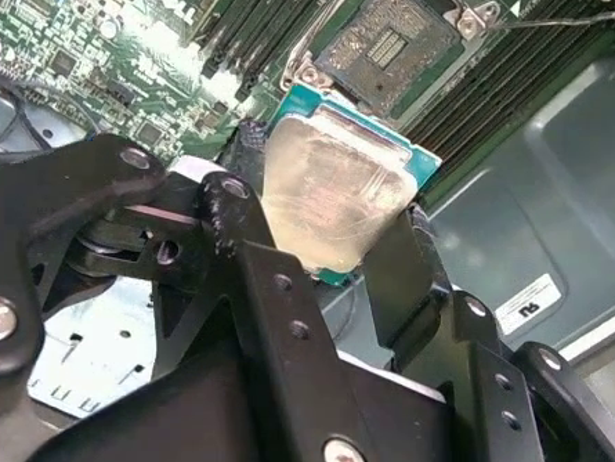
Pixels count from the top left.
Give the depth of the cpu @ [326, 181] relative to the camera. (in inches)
Somewhere near 5.5 inches.

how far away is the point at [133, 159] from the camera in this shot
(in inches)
I'd estimate 4.0 inches.

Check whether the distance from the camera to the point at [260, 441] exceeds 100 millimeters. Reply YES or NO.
NO

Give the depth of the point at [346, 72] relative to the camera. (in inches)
Somewhere near 11.5 inches.

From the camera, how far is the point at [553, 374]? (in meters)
I'd estimate 0.108 meters.

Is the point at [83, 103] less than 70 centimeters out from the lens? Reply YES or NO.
YES

